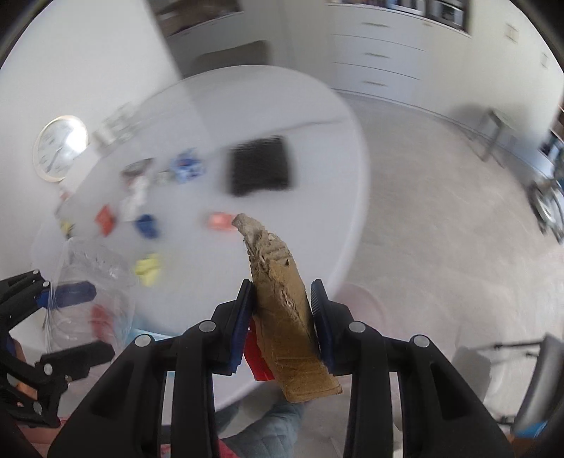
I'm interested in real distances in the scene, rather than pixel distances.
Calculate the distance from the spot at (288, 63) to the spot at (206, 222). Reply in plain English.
~2071 millimeters

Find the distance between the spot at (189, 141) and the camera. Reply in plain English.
465 millimeters, roughly.

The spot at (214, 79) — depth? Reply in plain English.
Around 667 millimeters.

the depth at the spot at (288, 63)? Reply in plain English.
It's about 1631 millimeters away.

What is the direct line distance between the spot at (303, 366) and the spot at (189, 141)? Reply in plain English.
The distance is about 528 millimeters.

